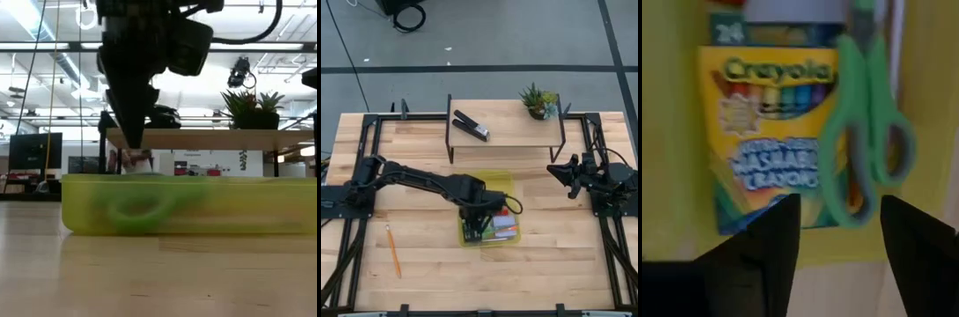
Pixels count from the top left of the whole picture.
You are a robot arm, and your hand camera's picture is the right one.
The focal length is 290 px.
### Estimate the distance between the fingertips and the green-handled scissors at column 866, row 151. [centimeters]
5.5

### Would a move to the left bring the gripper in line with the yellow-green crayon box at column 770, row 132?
Yep.

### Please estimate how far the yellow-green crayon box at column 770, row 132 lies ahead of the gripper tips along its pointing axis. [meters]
0.044

